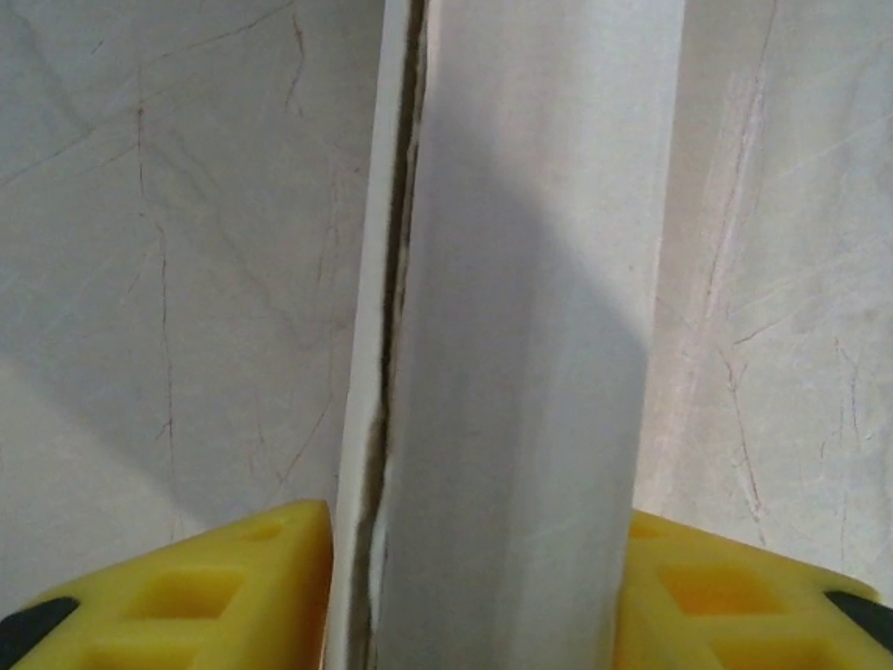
To get my fingers lined up with the box at (x=530, y=317), which way and how far do I move sideways, in m? Tell me briefly.
Answer:
0.009 metres to the right, roughly.
Looking through the gripper camera, what's the vertical distance between the gripper's aim line and the box at (x=530, y=317), in m? Tell me briefly.
Answer:
Jog 0.042 metres up.
